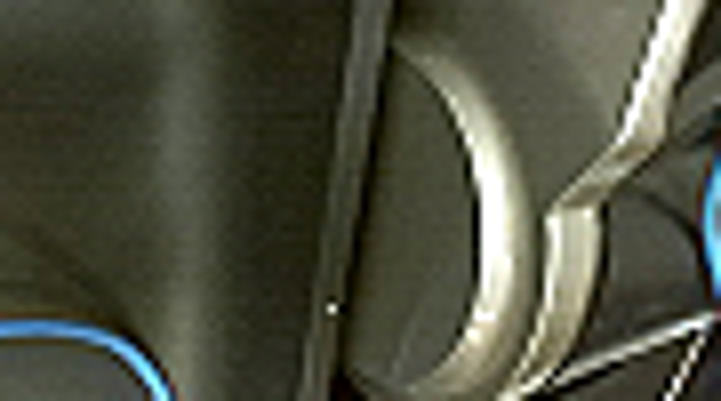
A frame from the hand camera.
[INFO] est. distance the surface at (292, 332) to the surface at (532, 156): 94 mm
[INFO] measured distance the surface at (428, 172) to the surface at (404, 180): 10 mm
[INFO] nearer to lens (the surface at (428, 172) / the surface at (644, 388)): the surface at (428, 172)
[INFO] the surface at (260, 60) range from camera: 203 mm
